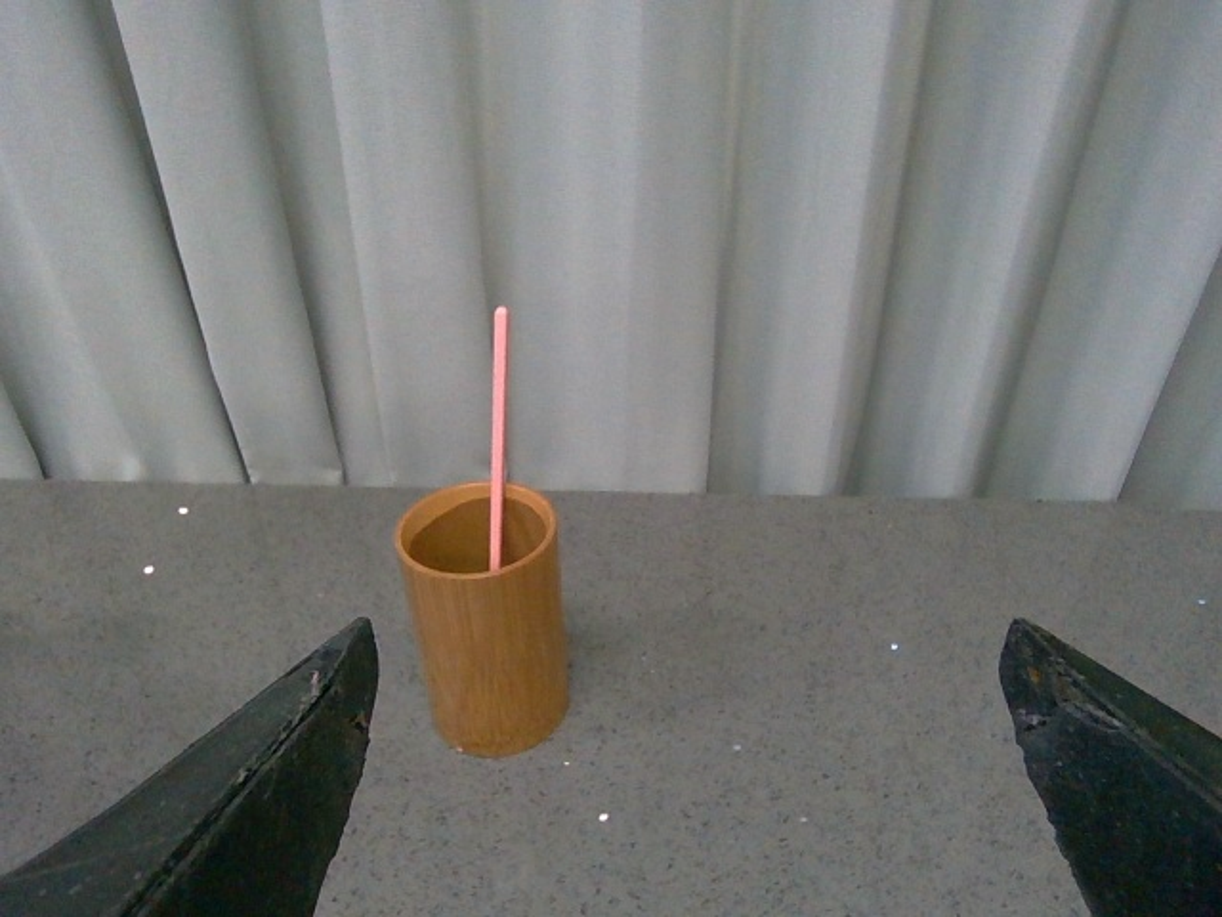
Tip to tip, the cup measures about 149mm.
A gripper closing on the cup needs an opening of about 75mm.
